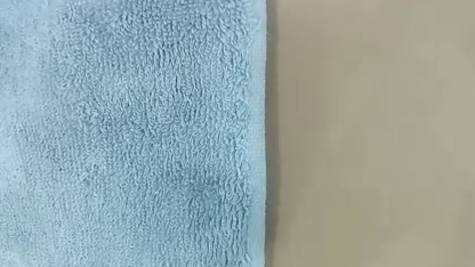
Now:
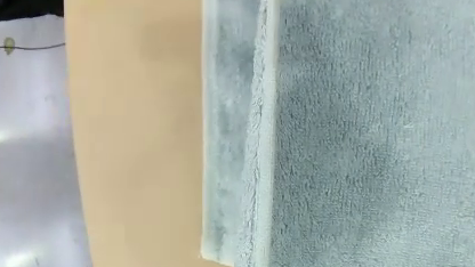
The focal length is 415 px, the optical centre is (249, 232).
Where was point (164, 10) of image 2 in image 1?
out of view
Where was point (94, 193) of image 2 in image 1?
out of view
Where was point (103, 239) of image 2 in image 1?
out of view
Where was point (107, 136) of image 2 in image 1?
out of view
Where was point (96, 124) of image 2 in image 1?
out of view
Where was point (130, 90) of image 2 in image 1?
out of view
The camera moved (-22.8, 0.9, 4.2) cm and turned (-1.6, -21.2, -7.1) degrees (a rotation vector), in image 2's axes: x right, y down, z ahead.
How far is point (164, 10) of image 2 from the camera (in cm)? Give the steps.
In image 1: out of view, so can't triangulate
Estimated depth ≈ 20.1 cm
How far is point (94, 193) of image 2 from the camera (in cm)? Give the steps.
In image 1: out of view, so can't triangulate
Estimated depth ≈ 26.4 cm
